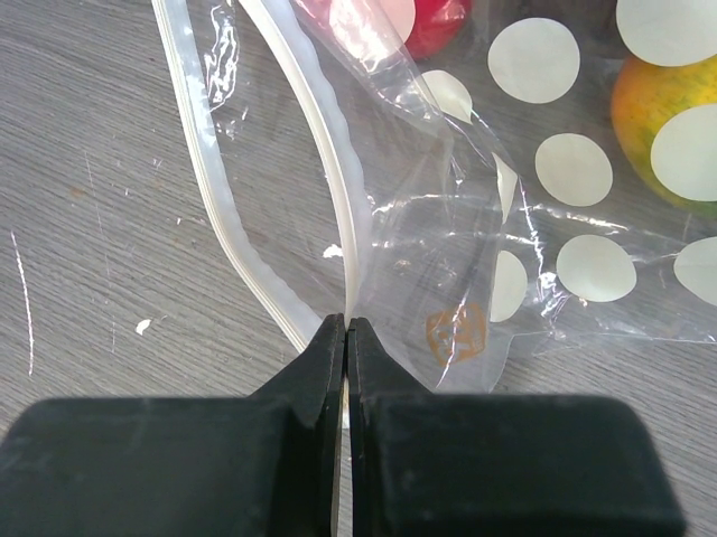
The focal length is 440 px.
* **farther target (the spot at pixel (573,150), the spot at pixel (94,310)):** the spot at pixel (94,310)
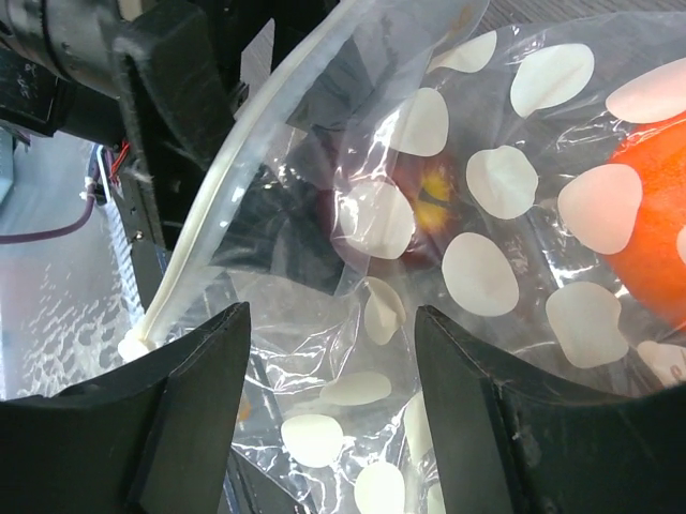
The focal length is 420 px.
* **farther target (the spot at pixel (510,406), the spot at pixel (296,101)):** the spot at pixel (296,101)
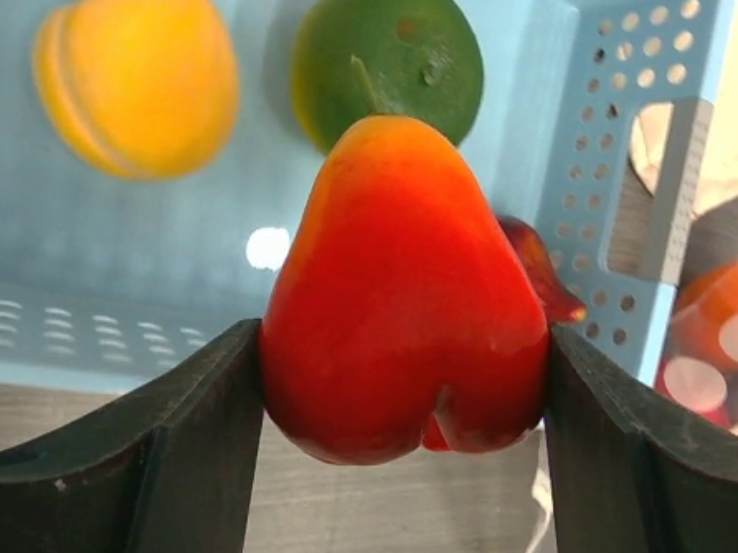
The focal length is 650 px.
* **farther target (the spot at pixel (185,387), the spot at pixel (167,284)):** the spot at pixel (167,284)
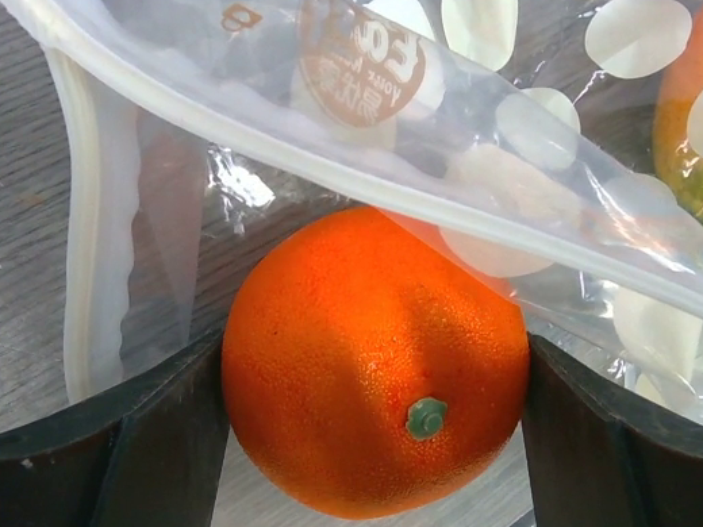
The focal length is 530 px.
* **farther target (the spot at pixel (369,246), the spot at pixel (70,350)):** the spot at pixel (70,350)
